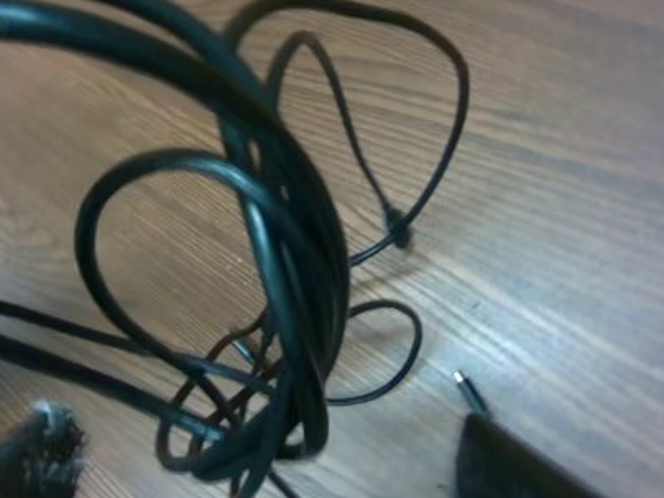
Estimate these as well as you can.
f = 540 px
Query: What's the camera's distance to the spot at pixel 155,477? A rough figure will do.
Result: 0.40 m, roughly.
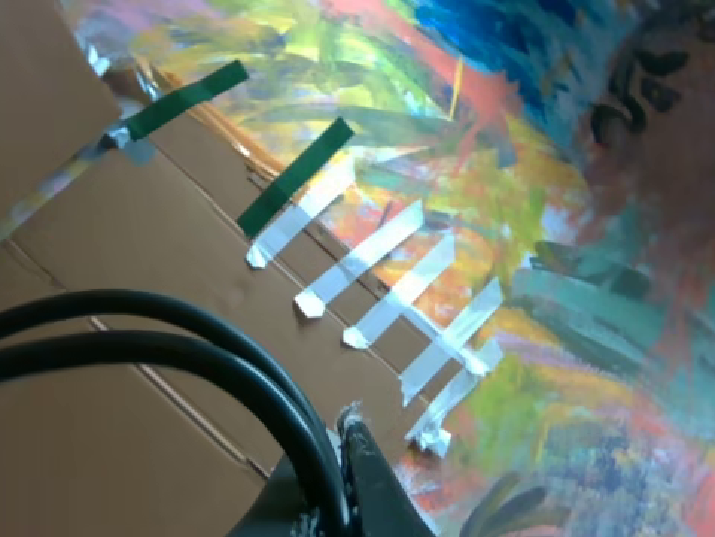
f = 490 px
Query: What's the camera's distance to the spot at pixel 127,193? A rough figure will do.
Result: 0.90 m, roughly.
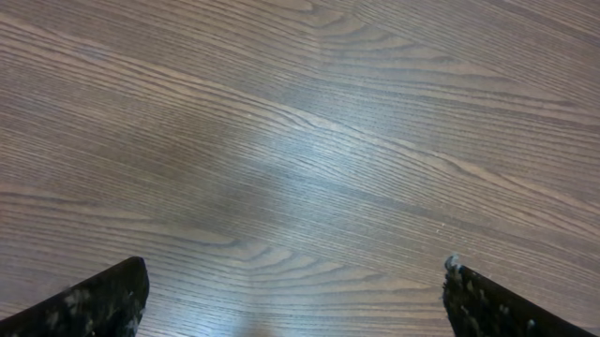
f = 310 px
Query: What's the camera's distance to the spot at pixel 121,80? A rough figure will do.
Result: 0.33 m, roughly.
